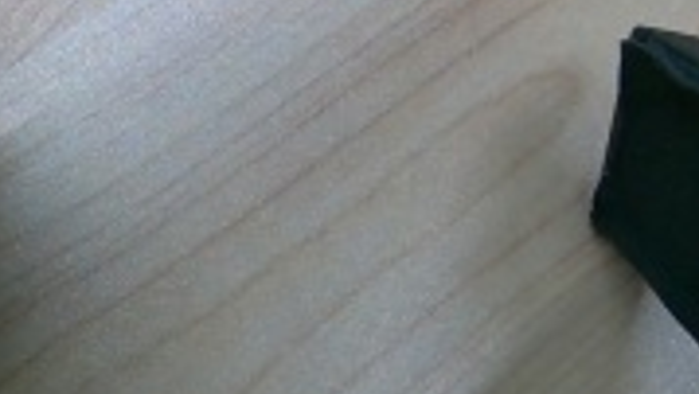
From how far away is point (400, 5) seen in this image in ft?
0.372

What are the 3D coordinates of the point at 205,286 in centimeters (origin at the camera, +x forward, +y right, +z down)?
(9.9, -1.7, 1.0)

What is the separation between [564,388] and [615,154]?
2.8 cm

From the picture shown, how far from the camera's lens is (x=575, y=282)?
0.346 feet

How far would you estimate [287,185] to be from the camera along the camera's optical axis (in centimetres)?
10.4

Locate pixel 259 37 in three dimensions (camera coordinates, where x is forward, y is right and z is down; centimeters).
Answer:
(10.9, -1.2, -2.1)

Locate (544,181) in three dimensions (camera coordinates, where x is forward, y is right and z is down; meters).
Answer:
(0.109, 0.023, -0.002)

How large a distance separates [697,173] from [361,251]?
38 mm

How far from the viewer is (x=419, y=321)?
0.332 feet

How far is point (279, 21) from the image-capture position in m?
0.110

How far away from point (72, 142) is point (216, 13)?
1.01 inches

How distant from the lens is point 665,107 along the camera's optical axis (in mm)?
82

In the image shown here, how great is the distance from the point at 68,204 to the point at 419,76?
0.155ft

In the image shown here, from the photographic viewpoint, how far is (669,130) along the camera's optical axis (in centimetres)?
8.2

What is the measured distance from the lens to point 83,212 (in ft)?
0.324

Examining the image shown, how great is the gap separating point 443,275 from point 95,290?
4.0 cm

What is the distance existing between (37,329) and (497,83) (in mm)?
64

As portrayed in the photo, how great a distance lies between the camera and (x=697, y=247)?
0.265ft
